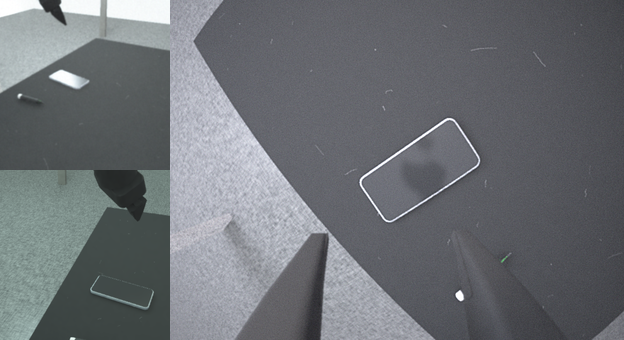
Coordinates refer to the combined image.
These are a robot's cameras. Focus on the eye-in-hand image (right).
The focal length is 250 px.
Depth-wise, along the approach, the phone at (421, 170) lies in front of the fingers by 175 millimetres.
Relative to the gripper, the phone at (421, 170) is on the right.
